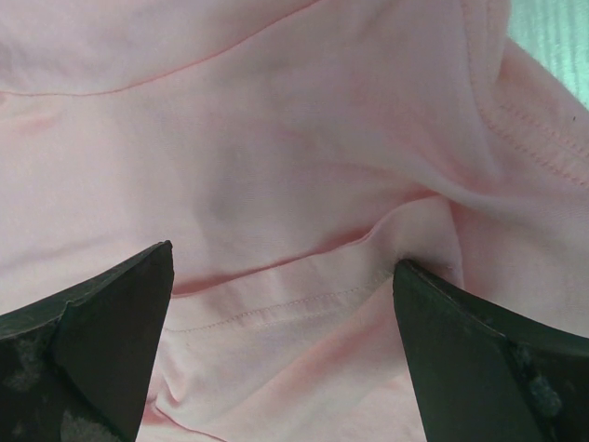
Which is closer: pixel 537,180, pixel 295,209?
Pixel 537,180.

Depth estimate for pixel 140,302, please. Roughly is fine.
118 millimeters.

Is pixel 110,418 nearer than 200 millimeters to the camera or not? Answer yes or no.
Yes.

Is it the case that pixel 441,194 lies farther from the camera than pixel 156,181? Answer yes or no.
No.

